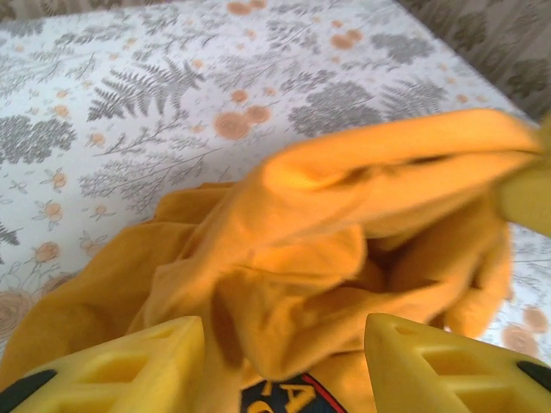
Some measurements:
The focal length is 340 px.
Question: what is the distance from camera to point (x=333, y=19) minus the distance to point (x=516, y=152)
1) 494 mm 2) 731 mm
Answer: 1

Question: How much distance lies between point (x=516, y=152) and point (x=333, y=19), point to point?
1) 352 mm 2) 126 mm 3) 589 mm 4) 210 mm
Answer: 3

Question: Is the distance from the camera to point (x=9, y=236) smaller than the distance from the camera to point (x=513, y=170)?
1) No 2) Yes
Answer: 1

